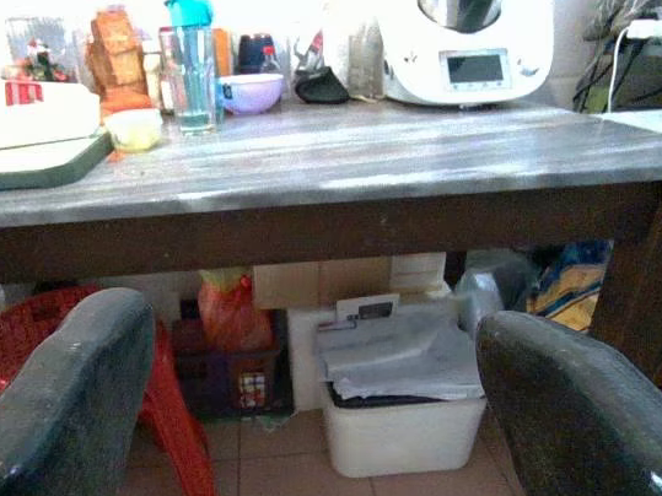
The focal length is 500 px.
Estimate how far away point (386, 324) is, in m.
1.008
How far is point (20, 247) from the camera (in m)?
0.492
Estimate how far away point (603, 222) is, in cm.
54.2
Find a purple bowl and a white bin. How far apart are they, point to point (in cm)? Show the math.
Purple bowl: pixel (248, 93), depth ≈ 86.4 cm
White bin: pixel (418, 437), depth ≈ 94.9 cm
Gap across the image ≈ 69.9 cm
Depth gap = 94.9 - 86.4 = 8.5 cm
Straight-line distance = sqrt(gap across the image^2 + depth gap^2) = sqrt(69.9^2 + 8.5^2) = 70.4 cm
